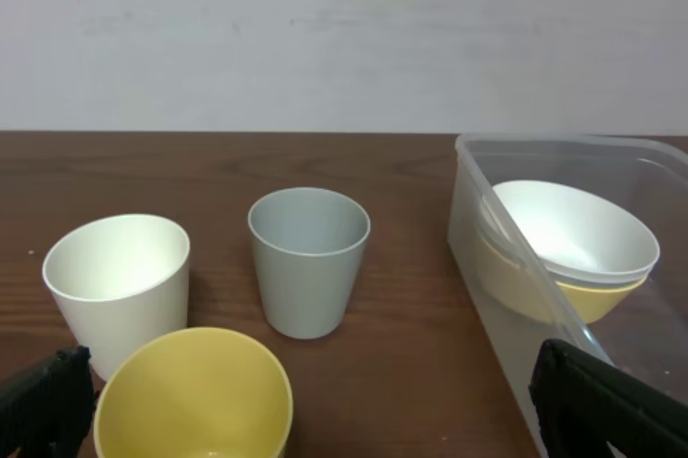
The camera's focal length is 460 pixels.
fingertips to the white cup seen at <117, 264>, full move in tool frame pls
left: 11.9 cm / down: 9.1 cm / forward: 17.4 cm

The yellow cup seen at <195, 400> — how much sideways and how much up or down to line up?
left: 5.3 cm / down: 11.5 cm

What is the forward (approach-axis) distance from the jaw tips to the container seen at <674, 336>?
18.2 cm

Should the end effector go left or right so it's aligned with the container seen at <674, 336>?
right

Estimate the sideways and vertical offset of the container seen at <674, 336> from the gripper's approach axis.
right: 26.7 cm / down: 15.8 cm

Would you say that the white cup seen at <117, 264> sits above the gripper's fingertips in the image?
yes

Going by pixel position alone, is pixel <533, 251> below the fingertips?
no

